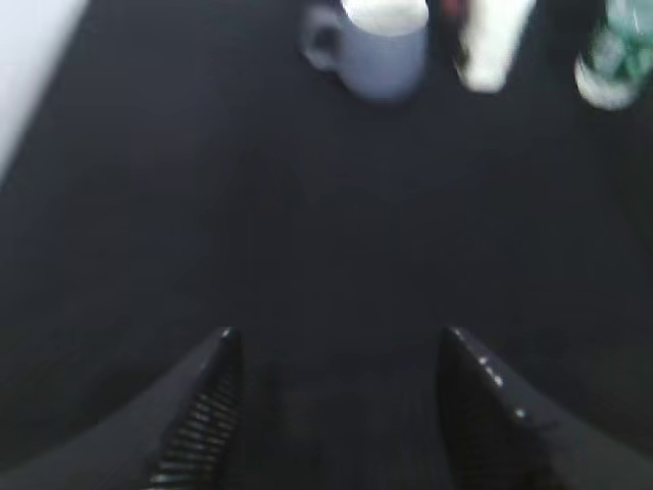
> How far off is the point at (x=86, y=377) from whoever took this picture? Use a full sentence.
The range from the camera to the point at (x=86, y=377) is 33.3 centimetres.
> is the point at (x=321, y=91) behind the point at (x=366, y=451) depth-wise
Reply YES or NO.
YES
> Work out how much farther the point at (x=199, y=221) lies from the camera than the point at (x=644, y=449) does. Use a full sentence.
Compared with the point at (x=644, y=449), the point at (x=199, y=221) is farther from the lens by 9.9 centimetres.
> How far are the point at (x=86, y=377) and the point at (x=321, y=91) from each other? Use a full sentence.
The straight-line distance between the point at (x=86, y=377) and the point at (x=321, y=91) is 32.8 centimetres.
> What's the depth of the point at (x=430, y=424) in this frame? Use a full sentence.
The point at (x=430, y=424) lies at roughly 31.8 centimetres from the camera.
